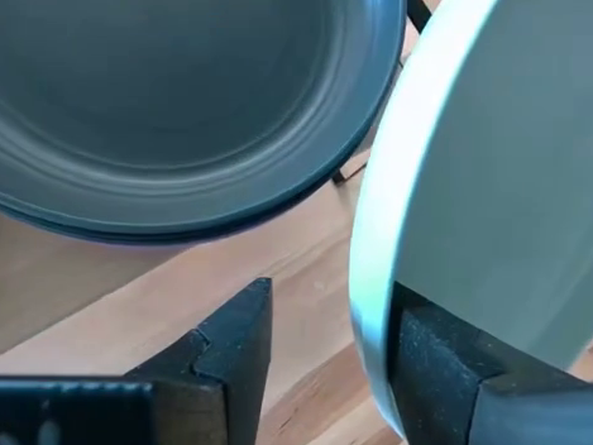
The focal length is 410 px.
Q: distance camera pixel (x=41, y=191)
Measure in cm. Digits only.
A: 12.9
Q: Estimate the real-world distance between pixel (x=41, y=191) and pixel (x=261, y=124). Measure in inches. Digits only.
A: 3.1
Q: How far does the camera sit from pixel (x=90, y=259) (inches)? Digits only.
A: 6.6
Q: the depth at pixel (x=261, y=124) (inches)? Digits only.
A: 6.3
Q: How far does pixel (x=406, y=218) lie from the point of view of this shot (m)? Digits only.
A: 0.079
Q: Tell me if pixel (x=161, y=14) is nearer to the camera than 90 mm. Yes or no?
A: No
